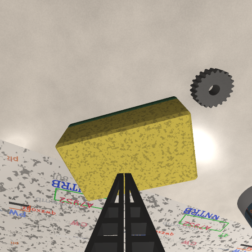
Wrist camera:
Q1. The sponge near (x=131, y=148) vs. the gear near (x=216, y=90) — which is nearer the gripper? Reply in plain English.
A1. closer: the sponge

